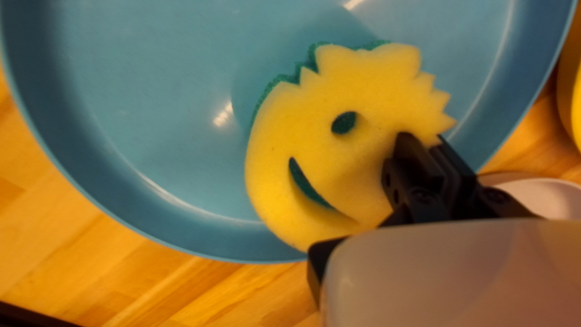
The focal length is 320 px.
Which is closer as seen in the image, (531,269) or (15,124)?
(531,269)

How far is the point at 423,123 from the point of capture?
14.3 centimetres

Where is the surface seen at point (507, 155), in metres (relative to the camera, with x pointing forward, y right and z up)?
(0.238, 0.163, 0.004)

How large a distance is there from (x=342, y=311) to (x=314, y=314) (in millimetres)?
267

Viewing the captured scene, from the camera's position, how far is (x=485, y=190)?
114mm

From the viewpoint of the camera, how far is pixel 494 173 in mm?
244

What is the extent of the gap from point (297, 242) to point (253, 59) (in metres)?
0.094

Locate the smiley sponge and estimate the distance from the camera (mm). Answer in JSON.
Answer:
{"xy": [348, 166], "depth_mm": 151}

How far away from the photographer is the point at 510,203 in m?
0.107

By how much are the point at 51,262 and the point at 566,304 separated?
9.81 inches

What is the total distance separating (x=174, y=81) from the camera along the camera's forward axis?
6.05 inches

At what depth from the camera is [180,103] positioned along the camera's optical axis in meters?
0.160

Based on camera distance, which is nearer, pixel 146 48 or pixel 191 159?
pixel 146 48

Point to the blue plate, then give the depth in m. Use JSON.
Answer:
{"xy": [144, 121], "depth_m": 0.161}

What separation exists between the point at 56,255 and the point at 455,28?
0.879 feet

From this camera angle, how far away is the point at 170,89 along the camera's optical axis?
6.12 inches

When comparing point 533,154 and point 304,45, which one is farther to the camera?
point 533,154

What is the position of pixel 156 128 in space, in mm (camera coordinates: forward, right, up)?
(165, -67, 17)

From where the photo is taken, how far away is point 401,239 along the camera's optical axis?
0.248 feet
